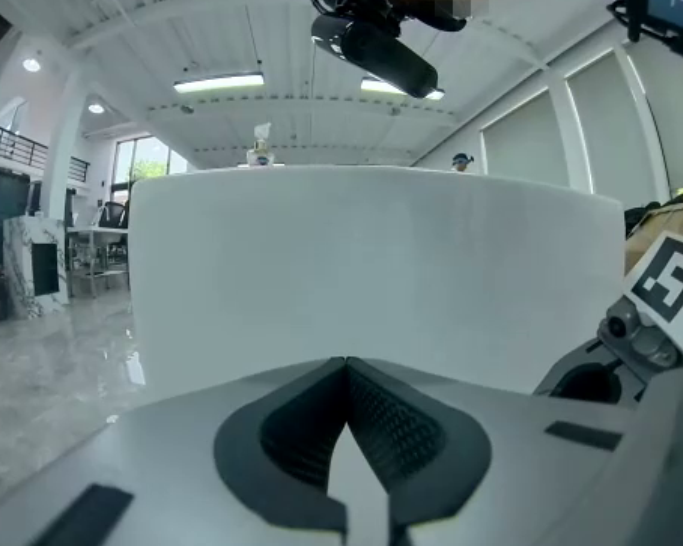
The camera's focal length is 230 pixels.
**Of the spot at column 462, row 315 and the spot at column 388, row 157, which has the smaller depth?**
spot at column 462, row 315

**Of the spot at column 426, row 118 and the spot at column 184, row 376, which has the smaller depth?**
spot at column 184, row 376

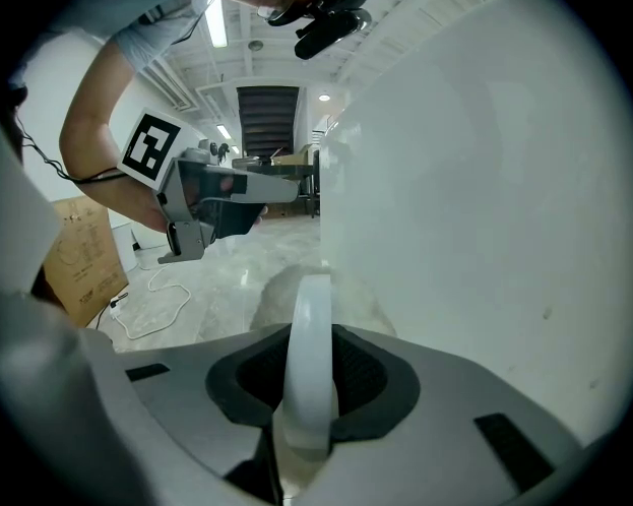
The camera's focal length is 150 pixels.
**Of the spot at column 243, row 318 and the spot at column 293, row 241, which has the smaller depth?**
spot at column 243, row 318

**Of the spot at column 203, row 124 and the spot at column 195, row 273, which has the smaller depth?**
spot at column 195, row 273

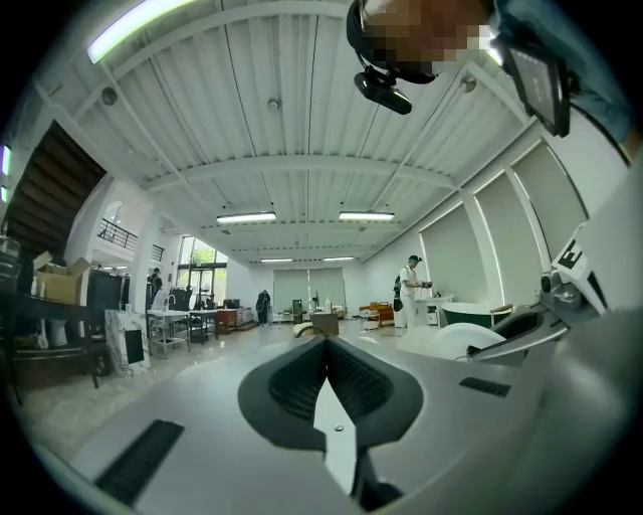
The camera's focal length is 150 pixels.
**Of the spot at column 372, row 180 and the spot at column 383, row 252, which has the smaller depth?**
spot at column 372, row 180

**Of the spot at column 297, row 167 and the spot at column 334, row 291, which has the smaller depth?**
spot at column 297, row 167

